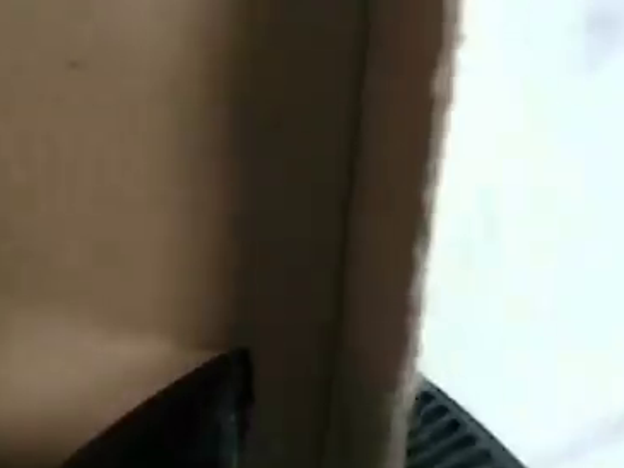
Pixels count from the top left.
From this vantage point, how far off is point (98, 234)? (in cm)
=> ~13.5 cm.
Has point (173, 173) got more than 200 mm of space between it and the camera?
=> No.
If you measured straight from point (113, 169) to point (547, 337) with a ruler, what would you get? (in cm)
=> ~8.2 cm.
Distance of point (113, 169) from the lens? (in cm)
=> ~13.4 cm.
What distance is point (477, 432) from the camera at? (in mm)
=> ~110 mm.
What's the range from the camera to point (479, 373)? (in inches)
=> ~5.4 in.
